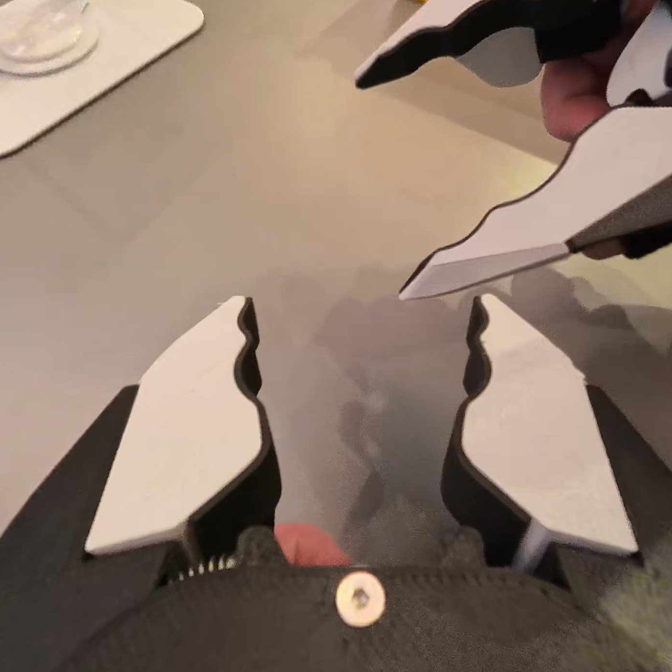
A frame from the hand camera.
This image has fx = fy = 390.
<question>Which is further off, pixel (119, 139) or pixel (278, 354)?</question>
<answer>pixel (119, 139)</answer>
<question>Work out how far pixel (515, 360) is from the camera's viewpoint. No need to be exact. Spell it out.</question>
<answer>nine centimetres</answer>
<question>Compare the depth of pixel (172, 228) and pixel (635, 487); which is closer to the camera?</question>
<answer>pixel (635, 487)</answer>
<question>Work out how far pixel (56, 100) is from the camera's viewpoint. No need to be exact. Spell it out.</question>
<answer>thirty centimetres</answer>
